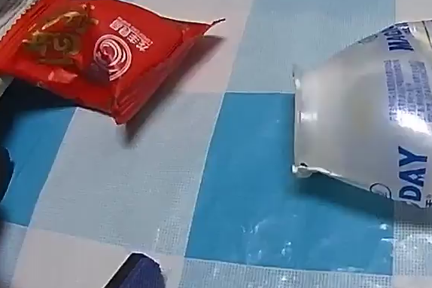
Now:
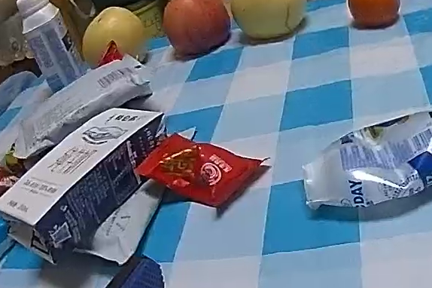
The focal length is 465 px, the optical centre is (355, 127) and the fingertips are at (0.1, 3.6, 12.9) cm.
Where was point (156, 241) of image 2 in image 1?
[9, 182]
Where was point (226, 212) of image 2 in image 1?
[142, 134]
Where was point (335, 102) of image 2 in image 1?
out of view
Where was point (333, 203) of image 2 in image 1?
[349, 181]
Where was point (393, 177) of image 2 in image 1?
out of view
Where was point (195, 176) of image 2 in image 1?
[85, 62]
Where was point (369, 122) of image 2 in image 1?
out of view
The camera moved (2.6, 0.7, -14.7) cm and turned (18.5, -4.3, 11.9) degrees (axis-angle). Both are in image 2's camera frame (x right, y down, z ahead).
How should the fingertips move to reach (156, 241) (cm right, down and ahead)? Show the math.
Match in image 1: (9, 182)
Lens distortion: large, but it mostly cancels out here
With the camera's turn undone = (9, 182) rotated by (-18.5, 4.3, -11.9) degrees = (59, 413)
Disparity in y = 413 - 241 = 172 px
Pixels from centre = 413 - 127 = 286 px
Depth = (focal length × move down - pixels from centre × move ahead) / disparity = (465 × 0.7 - 286 × (-14.7)) / 172 = (325.5 - (-4204.2)) / 172 = 4529.7 / 172 = 26.3 cm
Right of the camera ≈ -12.3 cm
Down from the camera ≈ 7.1 cm
Offset = (right, down, depth) - fingertips = (-12.3, 7.1, 26.3) - (0.1, 3.6, 12.9) = (-12.4, 3.5, 13.4) cm
If I closed now, would that point be between the fingertips? no
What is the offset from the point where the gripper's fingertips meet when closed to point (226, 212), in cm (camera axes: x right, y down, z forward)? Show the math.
Match in image 1: (142, 134)
Lens distortion: large, but it mostly cancels out here
With the camera's turn undone = (142, 134) rotated by (-18.5, 4.3, -11.9) degrees = (191, 330)
Disparity in y = 330 - 212 = 118 px
Pixels from centre = 330 - 127 = 203 px
Depth = (focal length × move down - pixels from centre × move ahead) / disparity = (465 × 0.7 - 203 × (-14.7)) / 118 = (325.5 - (-2984.1)) / 118 = 3309.6 / 118 = 28.0 cm
Right of the camera ≈ -8.1 cm
Down from the camera ≈ 5.3 cm
Offset = (right, down, depth) - fingertips = (-8.1, 5.3, 28.0) - (0.1, 3.6, 12.9) = (-8.2, 1.7, 15.1) cm
If I closed now, would that point be between the fingertips? no
